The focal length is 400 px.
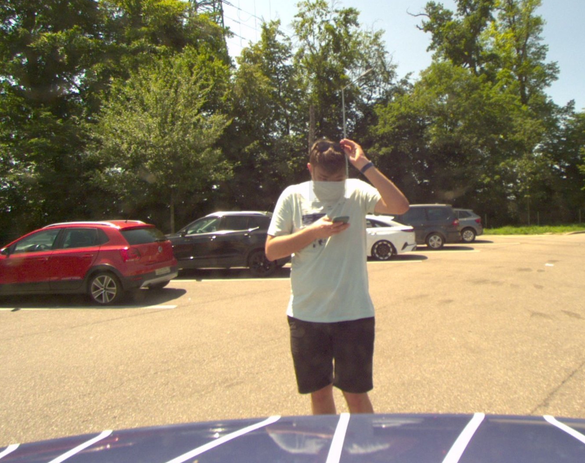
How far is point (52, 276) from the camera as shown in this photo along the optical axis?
24.9 feet

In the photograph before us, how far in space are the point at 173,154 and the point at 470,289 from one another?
41.5ft

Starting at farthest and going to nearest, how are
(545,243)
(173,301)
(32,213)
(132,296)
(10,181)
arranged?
(32,213) → (10,181) → (545,243) → (173,301) → (132,296)

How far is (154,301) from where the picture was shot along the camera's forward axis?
27.4 ft

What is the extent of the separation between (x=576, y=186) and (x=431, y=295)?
32044 mm

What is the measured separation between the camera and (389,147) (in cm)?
2533

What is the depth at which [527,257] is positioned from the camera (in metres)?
11.7

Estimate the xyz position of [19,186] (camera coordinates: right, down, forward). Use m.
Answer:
(-13.30, -2.33, 21.91)

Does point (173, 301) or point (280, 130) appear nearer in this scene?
point (173, 301)

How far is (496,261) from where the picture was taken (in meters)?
11.2

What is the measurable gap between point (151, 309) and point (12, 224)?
1832 centimetres

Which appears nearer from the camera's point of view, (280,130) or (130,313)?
(130,313)

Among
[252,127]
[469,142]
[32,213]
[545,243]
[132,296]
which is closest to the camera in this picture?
[132,296]

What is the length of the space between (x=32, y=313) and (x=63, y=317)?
36.6 inches

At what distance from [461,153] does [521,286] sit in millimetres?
22719

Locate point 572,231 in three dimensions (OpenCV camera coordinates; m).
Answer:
(15.64, -0.01, 20.04)

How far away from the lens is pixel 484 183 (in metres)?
24.0

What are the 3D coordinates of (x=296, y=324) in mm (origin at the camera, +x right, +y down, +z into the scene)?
(41, 454, 1976)

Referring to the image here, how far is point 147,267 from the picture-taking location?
770 centimetres

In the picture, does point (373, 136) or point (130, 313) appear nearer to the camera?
point (130, 313)

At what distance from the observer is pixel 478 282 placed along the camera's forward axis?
8198mm

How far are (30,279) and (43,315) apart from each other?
0.68 meters

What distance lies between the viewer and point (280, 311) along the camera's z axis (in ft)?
6.67
